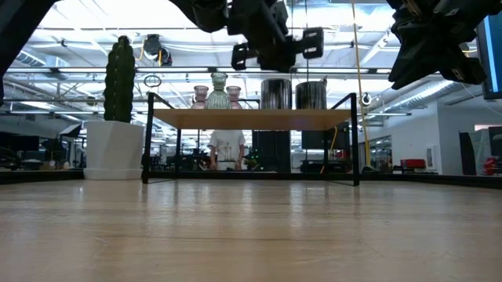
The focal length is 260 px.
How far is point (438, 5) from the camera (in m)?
0.334
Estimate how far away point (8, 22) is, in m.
0.373
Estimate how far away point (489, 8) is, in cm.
31.6
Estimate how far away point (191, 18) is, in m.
0.417
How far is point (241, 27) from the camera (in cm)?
37.1
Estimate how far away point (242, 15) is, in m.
0.368
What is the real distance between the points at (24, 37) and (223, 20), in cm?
31.5
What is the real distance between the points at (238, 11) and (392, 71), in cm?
23.5
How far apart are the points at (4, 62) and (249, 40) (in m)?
0.382
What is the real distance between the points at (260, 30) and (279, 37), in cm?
5.5
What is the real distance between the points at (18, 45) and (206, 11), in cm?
30.3
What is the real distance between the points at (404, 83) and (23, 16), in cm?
56.6
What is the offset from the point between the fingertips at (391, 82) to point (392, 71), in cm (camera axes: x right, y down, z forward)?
-0.2, -1.4, -0.5
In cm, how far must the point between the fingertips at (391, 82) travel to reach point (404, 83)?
1.5
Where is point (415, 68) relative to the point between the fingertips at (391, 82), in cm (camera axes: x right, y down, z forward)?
2.8, -1.8, -0.8
